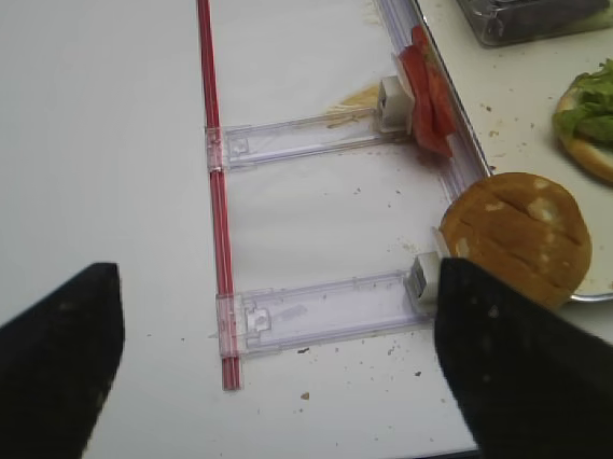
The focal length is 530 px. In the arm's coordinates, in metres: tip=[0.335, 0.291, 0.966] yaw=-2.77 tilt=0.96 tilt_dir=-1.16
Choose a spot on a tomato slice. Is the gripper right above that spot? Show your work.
Tomato slice: at (429, 140)
Going straight down, the gripper lands at: (294, 432)
Offset right in the picture ≈ 0.098 m
Offset up in the picture ≈ 0.173 m
Picture right, in the arm's axes = (cos(yaw), sin(yaw)) = (cos(-2.77), sin(-2.77)) = (-0.932, -0.363)
Picture up, in the arm's axes = (-sin(yaw), cos(yaw)) = (0.363, -0.932)
Move = offset right × picture right + offset up × picture up = 0.098 × (-0.932, -0.363) + 0.173 × (0.363, -0.932) = (-0.029, -0.197) m
New position = tip + move = (0.335, 0.291) + (-0.029, -0.197) = (0.306, 0.094) m
Distance to move = √((-0.029)² + (-0.197)²) = 0.199 m
Lined up (within 0.02 m)? 0.199 ≥ 0.02, so no
